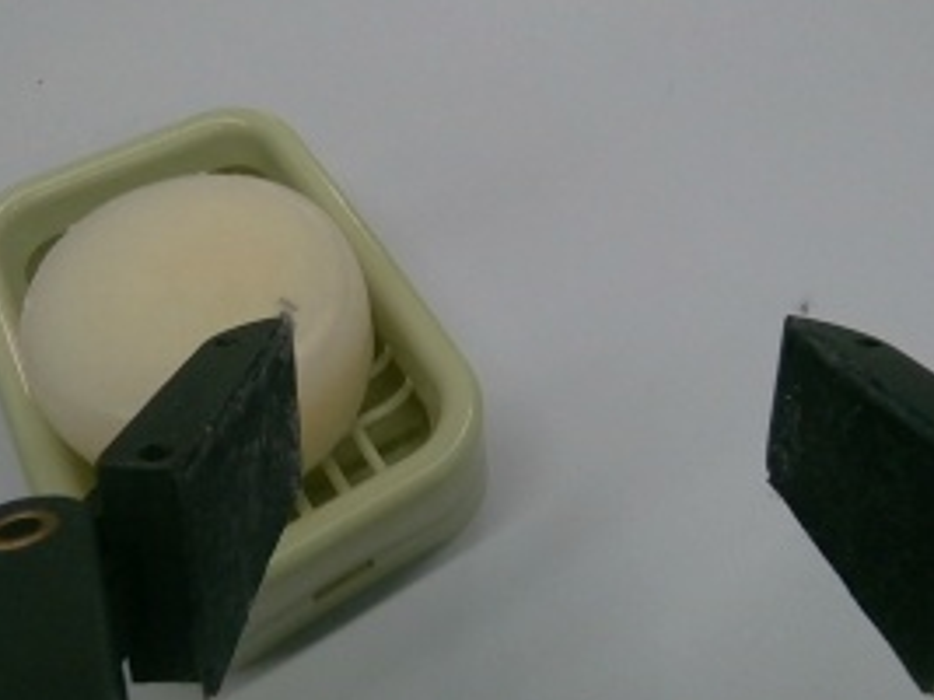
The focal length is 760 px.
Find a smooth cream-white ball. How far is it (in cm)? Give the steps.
Pixel: (211, 250)
Edges: (22, 316), (369, 321)
Size in pixels = sqrt((369 - 22)^2 + (321 - 316)^2) = 347 px
Actual size ≈ 6.8 cm
Distance from the camera = focal length * actual size / size in pixels = 760 * 6.8 / 347 = 14.9 cm
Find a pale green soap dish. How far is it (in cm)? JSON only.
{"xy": [390, 491], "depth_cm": 14.3}
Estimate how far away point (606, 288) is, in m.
0.21
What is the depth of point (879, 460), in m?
0.08
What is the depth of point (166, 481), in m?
0.07
